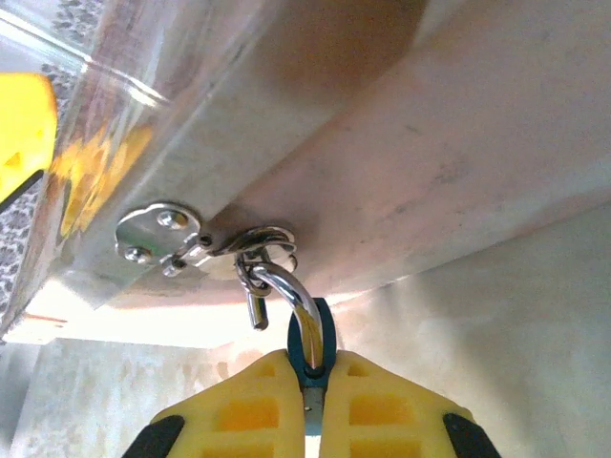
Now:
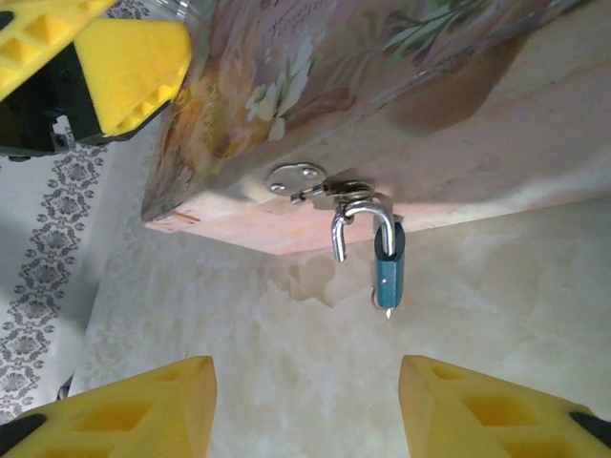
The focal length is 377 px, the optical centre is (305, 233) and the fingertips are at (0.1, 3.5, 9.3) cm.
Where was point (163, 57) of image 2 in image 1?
[18, 114]
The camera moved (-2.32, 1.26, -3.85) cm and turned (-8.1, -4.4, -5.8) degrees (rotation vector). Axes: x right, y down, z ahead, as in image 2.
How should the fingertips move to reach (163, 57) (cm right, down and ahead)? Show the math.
Match in image 1: (18, 114)
Lens distortion: small
With the camera's turn undone = (18, 114) rotated by (8.1, 4.4, 5.8) degrees = (62, 33)
Parallax in x = 62 − 163 = -101 px
Pixels from centre = 62 − 305 = -243 px
Depth = (focal length × move right − pixels from centre × move ahead) / parallax = (377 × (-2.32) − (-243) × (-3.85)) / (-101) = (-874.64 − 935.55) / (-101) = -1810.19 / (-101) = 17.9 cm
Right of the camera = (x − centre x) × depth / focal length = (163 − 305) × 17.9 / 377 = -6.7 cm
Down from the camera = (y − centre y) × depth / focal length = (57 − 233) × 17.9 / 377 = -8.4 cm
From the fingertips = (right, down, depth) − fingertips = (-6.7, -8.4, 17.9) − (0.1, 3.5, 9.3) = (-6.8, -11.9, 8.6) cm
If I closed now, would that point be between the fingertips? no
